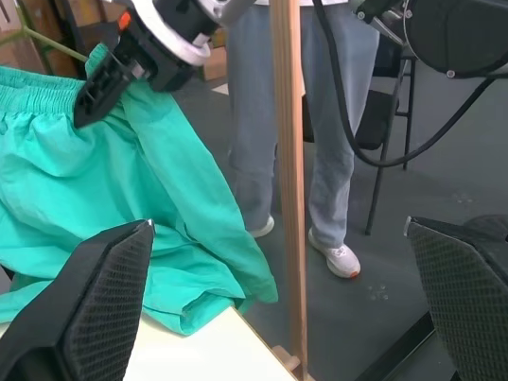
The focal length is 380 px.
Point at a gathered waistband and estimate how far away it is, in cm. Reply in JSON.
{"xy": [2, 89], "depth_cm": 31.3}
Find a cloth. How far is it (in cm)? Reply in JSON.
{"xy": [38, 183], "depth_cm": 32.6}
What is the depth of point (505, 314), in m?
0.066
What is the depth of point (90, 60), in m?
0.301
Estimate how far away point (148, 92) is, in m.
0.292
